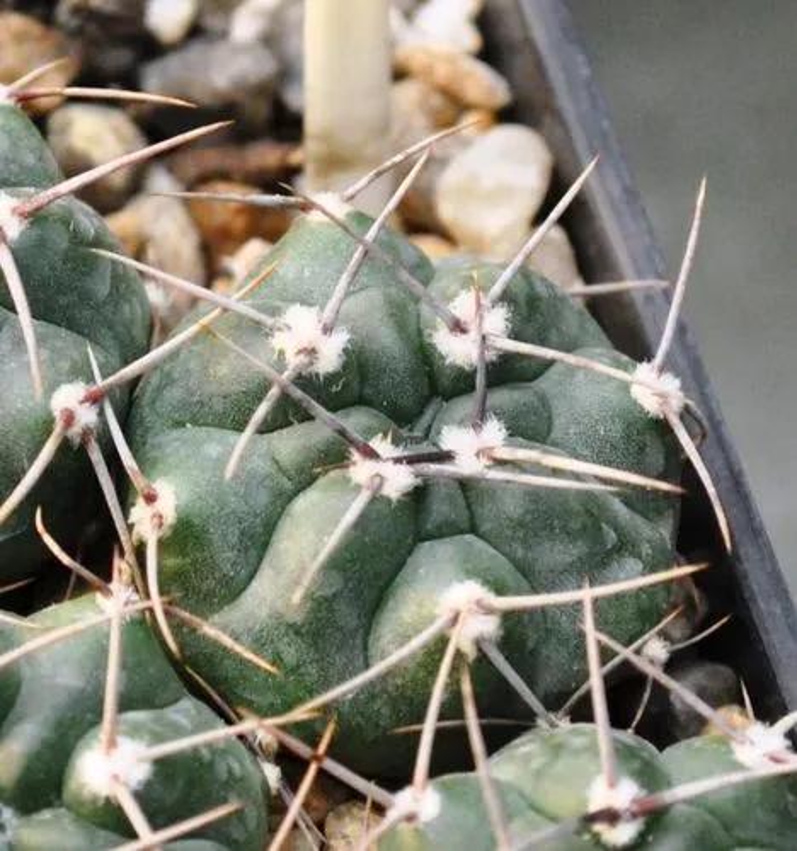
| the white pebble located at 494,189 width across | 1.3 cm. |
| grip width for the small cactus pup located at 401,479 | 6.0 cm. |
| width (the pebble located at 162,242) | 1.0 cm. |
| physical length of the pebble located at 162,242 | 1.9 cm. |
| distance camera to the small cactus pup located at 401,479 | 23.4 cm. |
